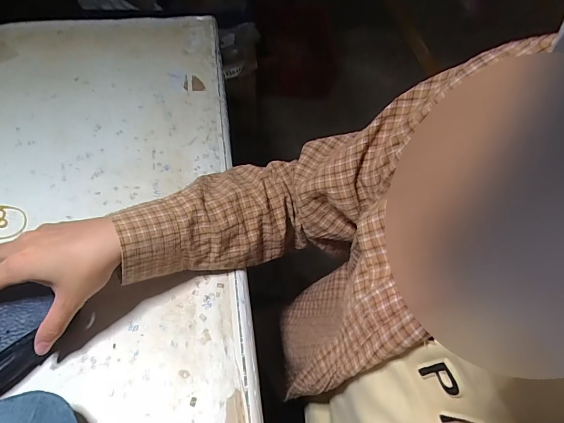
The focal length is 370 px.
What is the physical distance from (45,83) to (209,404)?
0.525 meters

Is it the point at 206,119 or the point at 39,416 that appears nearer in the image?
the point at 39,416

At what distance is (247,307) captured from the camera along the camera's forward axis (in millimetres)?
364

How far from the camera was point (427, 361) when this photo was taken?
22.7cm

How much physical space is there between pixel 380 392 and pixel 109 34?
69.0cm

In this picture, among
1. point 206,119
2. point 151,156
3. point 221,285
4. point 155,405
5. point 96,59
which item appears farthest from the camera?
point 96,59

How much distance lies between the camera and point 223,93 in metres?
0.575

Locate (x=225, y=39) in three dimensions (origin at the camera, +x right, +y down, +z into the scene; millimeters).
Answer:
(-230, -699, 1482)

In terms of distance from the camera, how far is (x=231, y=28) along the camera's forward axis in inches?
56.99

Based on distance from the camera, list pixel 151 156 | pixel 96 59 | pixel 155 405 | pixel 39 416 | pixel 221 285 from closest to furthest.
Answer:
pixel 39 416
pixel 155 405
pixel 221 285
pixel 151 156
pixel 96 59

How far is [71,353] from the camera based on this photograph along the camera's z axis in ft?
1.048

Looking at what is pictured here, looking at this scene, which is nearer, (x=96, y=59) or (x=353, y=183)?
(x=353, y=183)

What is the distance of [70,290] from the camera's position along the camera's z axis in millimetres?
274

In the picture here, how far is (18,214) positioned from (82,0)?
5.275 feet

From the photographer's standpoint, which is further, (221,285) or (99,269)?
(221,285)

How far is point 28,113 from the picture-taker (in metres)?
0.498

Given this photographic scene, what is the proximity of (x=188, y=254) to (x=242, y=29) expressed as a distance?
4.593 ft

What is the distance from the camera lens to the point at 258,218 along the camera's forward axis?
36.3cm

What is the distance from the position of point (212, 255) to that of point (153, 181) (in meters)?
0.147

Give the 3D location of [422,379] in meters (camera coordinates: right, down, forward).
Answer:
(0.084, 0.102, 0.233)

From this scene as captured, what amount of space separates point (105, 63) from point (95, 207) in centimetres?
29.4

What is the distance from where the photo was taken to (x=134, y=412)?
0.971ft

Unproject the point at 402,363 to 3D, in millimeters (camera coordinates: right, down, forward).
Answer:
(76, 97, 243)
